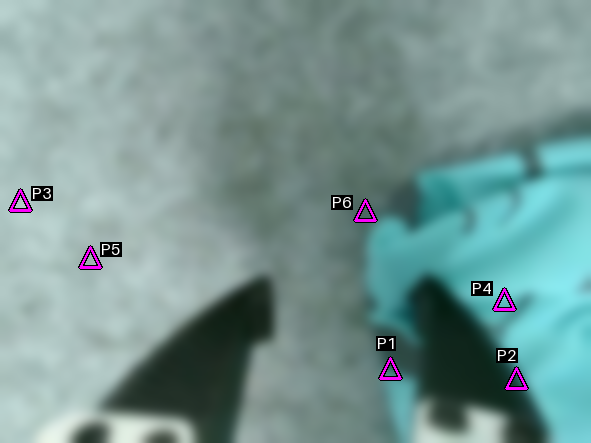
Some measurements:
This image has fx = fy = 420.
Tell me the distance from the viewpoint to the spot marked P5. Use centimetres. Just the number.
14.1

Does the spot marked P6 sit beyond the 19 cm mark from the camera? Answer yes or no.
No

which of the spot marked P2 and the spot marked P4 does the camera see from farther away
spot marked P4

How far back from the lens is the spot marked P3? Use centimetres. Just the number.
13.6

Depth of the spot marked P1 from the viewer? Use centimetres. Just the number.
13.0

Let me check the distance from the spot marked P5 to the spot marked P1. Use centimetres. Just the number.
10.4

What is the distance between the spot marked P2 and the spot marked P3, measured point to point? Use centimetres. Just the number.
14.8

